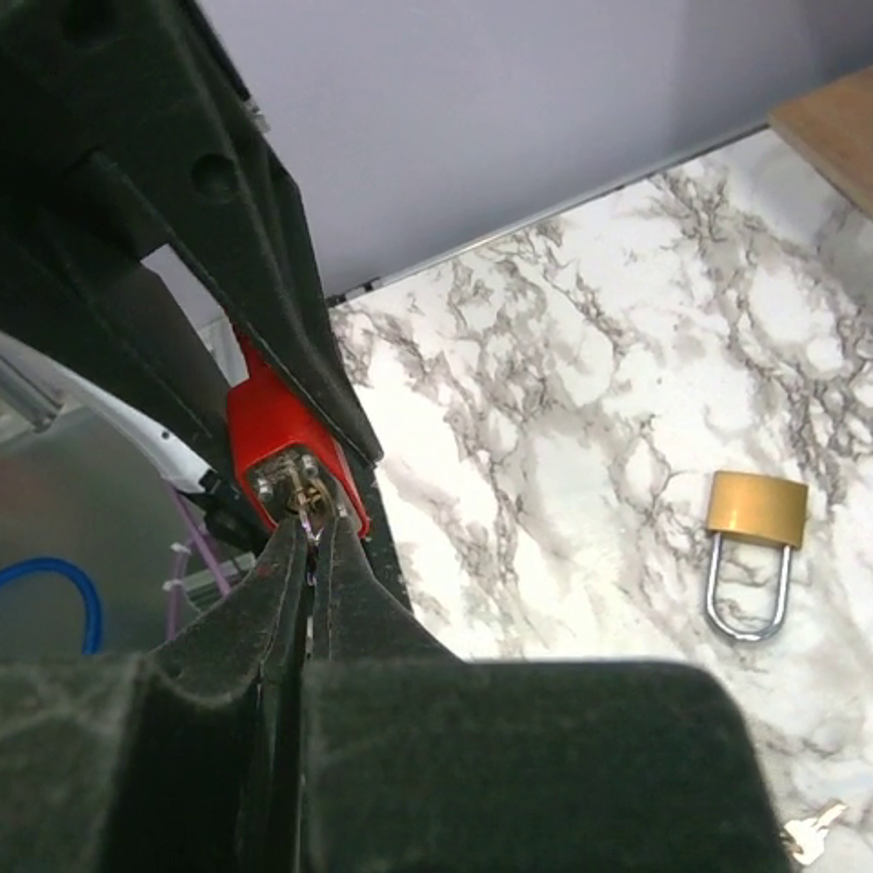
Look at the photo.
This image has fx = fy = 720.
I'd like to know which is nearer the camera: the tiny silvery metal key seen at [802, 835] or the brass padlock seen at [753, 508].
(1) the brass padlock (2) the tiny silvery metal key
2
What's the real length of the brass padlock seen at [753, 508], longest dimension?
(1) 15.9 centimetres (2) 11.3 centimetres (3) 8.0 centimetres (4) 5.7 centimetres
2
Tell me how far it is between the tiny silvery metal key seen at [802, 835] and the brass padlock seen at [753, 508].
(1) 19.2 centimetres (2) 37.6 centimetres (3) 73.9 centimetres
1
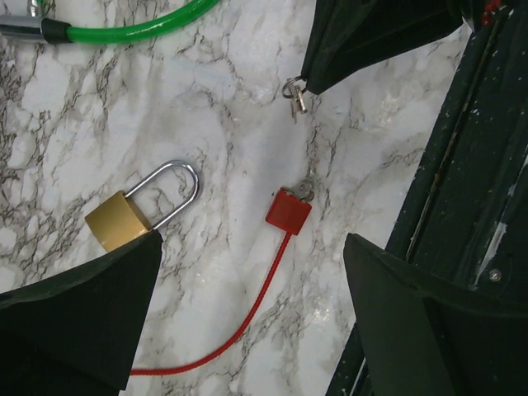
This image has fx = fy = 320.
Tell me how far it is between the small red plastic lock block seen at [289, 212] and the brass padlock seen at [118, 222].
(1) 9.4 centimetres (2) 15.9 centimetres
2
